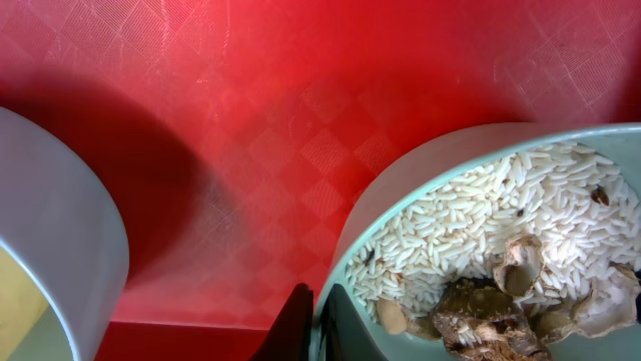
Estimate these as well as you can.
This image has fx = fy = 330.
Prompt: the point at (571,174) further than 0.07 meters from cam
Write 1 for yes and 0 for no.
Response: 1

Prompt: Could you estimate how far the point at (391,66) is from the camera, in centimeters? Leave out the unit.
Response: 9.7

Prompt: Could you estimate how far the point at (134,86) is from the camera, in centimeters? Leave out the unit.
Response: 10.1

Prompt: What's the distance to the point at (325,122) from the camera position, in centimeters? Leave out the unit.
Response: 10.4

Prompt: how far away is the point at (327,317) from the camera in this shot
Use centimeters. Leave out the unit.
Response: 7.9

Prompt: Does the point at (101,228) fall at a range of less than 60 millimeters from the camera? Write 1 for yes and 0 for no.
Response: 0

